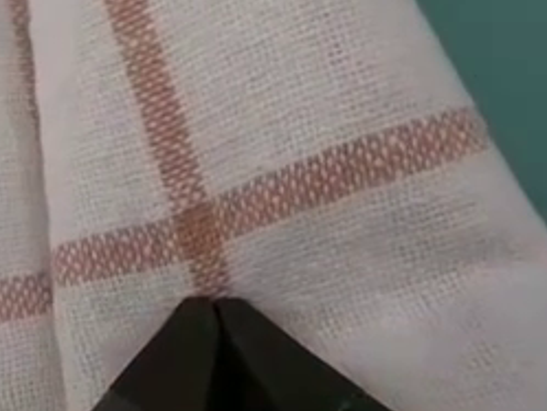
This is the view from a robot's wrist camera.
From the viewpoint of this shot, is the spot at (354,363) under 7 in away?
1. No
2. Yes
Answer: 2
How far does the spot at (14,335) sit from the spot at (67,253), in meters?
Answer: 0.018 m
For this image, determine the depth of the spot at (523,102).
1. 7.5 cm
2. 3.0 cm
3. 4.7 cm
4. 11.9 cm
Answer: 4
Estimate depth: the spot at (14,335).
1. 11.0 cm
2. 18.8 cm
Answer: 1
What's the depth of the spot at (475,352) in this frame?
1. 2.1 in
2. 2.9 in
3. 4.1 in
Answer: 3
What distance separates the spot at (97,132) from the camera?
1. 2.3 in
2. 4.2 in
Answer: 2
